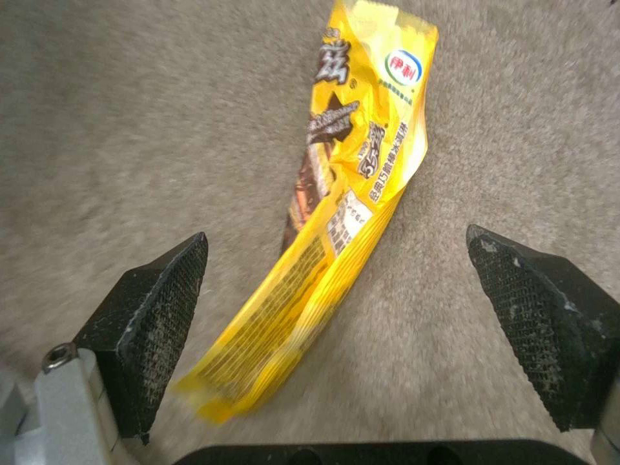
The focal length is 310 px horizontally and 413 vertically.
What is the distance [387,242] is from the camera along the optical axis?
207 mm

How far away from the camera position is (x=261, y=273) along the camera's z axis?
0.652 feet

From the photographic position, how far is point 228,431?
185 millimetres

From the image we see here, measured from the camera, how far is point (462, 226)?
0.708 ft

